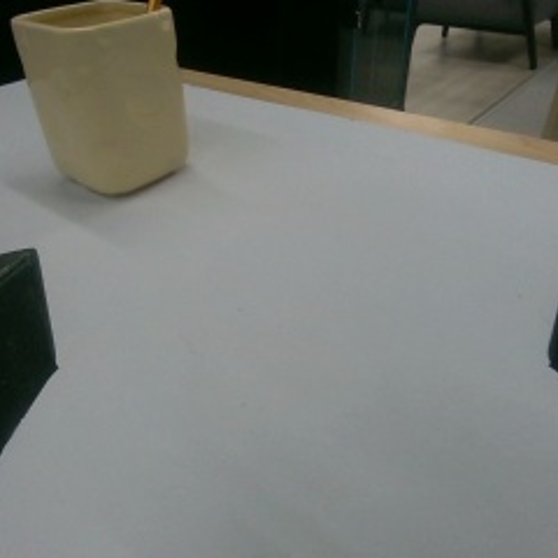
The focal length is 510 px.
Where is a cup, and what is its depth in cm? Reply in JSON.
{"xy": [96, 47], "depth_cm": 29.3}
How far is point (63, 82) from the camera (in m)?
0.305
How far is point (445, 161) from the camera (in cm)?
38.8
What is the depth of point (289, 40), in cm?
146.1
